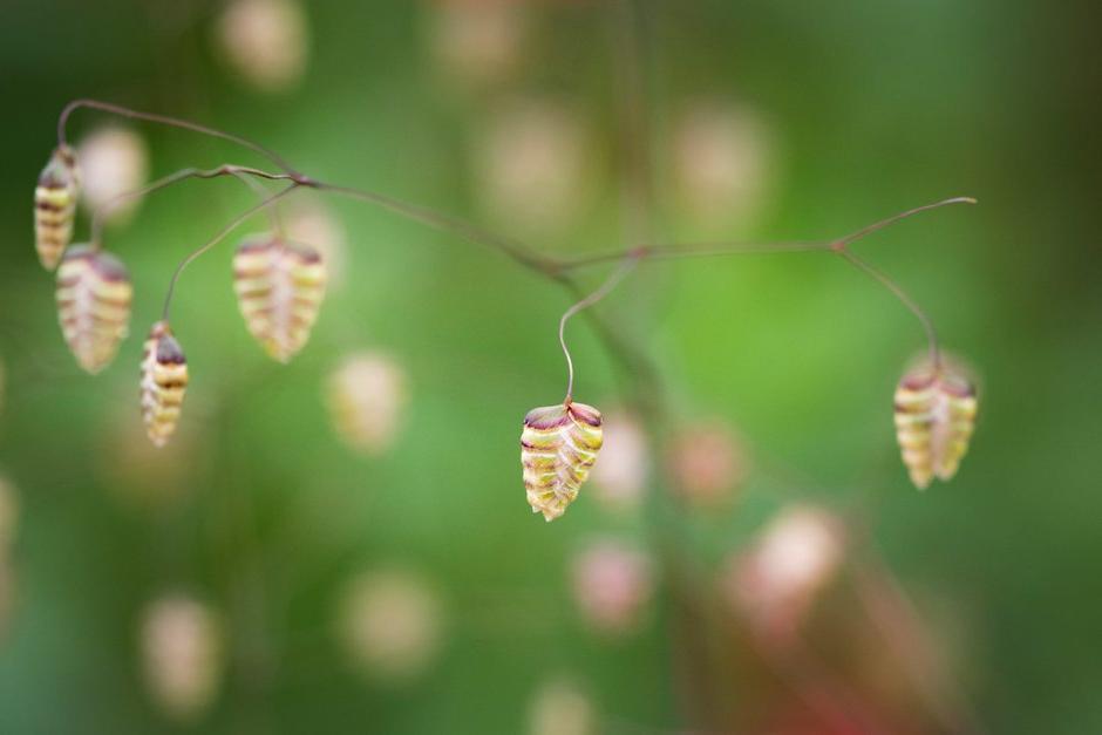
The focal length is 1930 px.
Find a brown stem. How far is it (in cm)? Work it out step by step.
Pixel: (165, 121)
Opposite edges: (65, 107), (297, 172)
Span in the image = √((297 - 65)² + (172 - 107)²) = 241 px
True span ≈ 1.1 cm
Distance = focal length × true span / span in the image = 1930 × 1.1 / 241 = 8.8 cm
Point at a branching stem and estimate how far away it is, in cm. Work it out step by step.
Pixel: (473, 233)
Opposite edges: (58, 135), (923, 311)
Span in the image = √((923 - 58)² + (311 - 135)²) = 883 px
True span ≈ 4.1 cm
Distance = focal length × true span / span in the image = 1930 × 4.1 / 883 = 9.0 cm
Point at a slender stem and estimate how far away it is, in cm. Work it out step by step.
Pixel: (749, 246)
Opposite edges: (559, 267), (974, 201)
Span in the image = √((974 - 559)² + (267 - 201)²) = 420 px
True span ≈ 2.0 cm
Distance = focal length × true span / span in the image = 1930 × 2.0 / 420 = 9.2 cm
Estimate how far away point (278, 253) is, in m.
0.09
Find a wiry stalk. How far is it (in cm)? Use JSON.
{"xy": [584, 306], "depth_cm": 8.9}
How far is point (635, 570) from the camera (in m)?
0.11
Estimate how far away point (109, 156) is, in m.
0.10
